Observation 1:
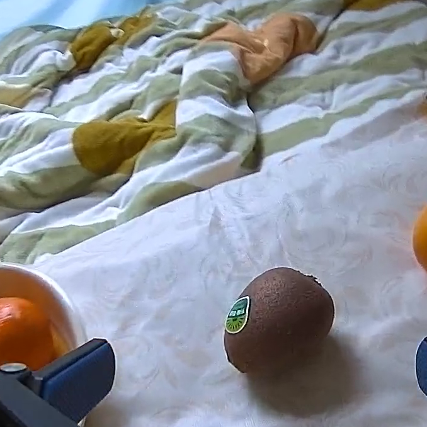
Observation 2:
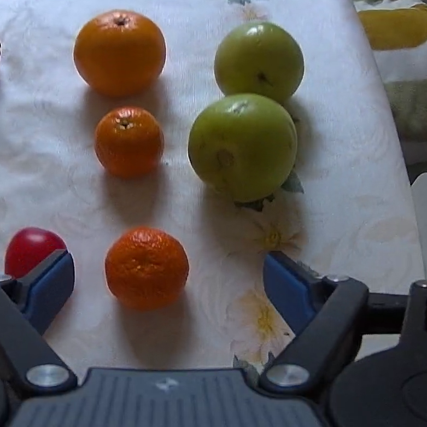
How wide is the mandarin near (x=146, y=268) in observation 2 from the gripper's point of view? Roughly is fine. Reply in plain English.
From the image, the width of the mandarin near (x=146, y=268) in observation 2 is estimated at 4 cm.
